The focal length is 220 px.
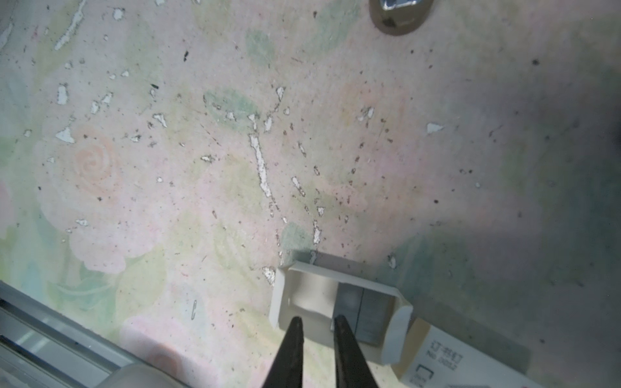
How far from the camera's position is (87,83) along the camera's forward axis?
5.43 inches

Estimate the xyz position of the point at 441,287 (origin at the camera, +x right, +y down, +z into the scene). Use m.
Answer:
(0.061, 0.038, 0.107)

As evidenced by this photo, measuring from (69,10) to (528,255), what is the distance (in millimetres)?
283

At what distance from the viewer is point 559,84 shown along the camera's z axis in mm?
91

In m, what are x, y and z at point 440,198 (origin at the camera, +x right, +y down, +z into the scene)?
(0.059, -0.002, 0.103)

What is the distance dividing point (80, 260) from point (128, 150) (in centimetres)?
8.5

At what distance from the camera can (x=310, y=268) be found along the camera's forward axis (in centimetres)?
11.5

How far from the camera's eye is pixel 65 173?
5.84 inches

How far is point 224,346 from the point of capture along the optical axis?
0.135 meters

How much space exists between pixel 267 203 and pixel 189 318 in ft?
0.291

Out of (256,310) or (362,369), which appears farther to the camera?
(256,310)

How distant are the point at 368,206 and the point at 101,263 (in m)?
0.181

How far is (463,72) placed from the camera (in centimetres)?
9.7

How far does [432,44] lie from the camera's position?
0.098 metres

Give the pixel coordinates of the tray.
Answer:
(280,295)

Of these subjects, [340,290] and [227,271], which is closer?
[340,290]

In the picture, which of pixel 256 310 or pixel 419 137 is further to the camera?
pixel 256 310

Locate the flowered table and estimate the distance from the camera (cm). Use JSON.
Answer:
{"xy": [134, 168], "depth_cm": 13.7}

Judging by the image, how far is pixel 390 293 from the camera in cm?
10.6
